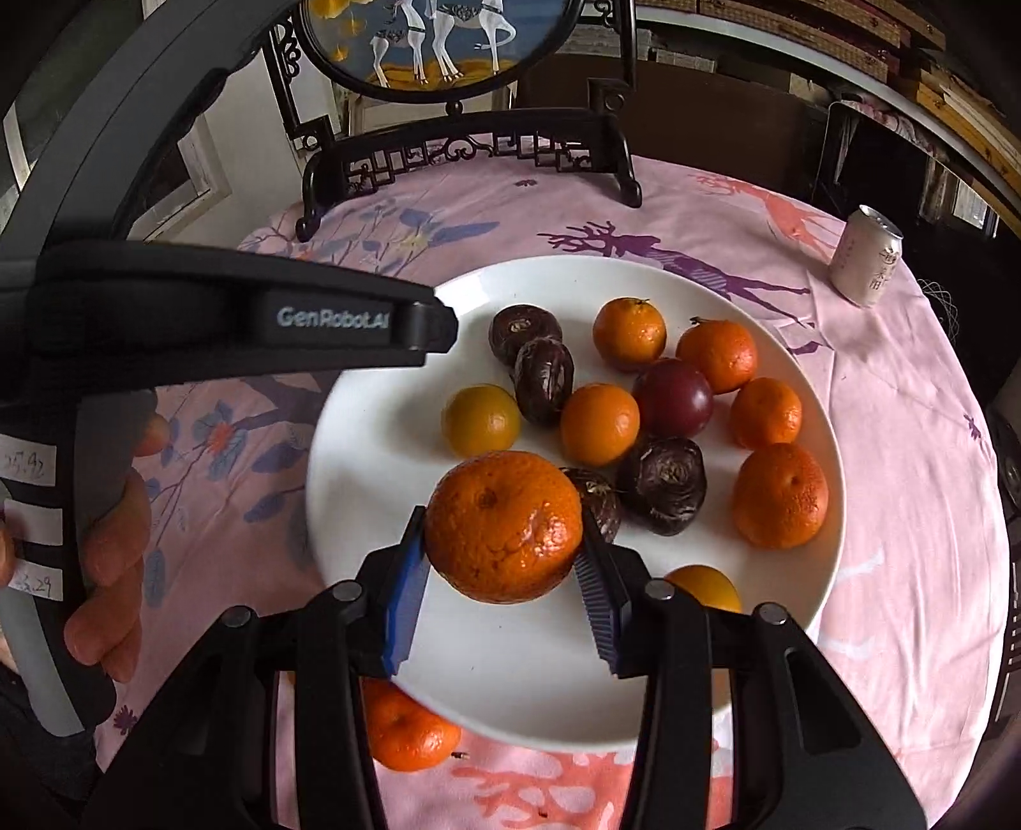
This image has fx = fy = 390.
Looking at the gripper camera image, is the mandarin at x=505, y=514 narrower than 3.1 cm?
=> nope
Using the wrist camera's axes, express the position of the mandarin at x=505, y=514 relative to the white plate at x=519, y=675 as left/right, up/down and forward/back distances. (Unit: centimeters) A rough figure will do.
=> left by 1, up by 7 and back by 3
